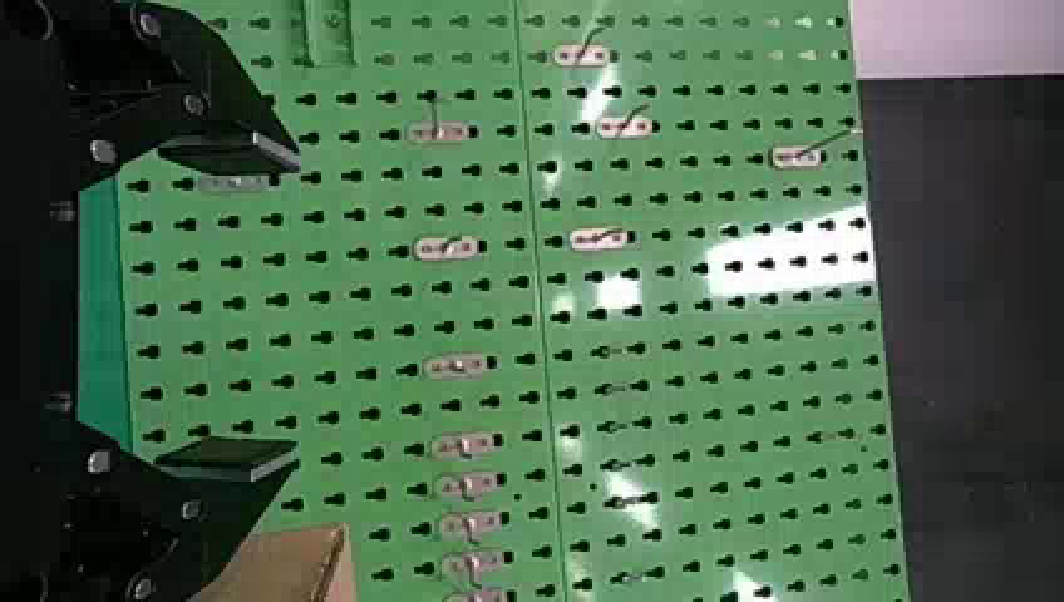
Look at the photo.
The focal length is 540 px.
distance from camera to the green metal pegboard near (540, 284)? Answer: Roughly 79.6 cm
